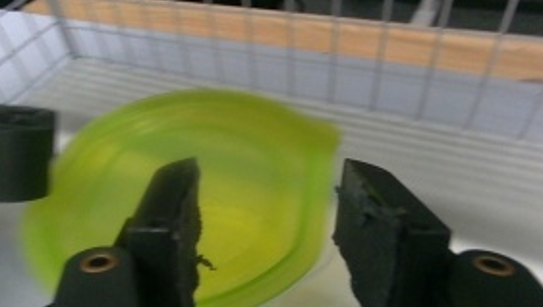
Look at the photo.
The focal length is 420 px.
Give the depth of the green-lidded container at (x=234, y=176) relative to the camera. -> 16.2 centimeters
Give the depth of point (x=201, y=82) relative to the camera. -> 29.2 centimeters
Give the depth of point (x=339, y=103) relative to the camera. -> 26.6 centimeters
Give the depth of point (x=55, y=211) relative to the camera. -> 13.4 centimeters
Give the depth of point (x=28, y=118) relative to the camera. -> 14.2 centimeters
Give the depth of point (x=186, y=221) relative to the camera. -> 8.2 centimeters
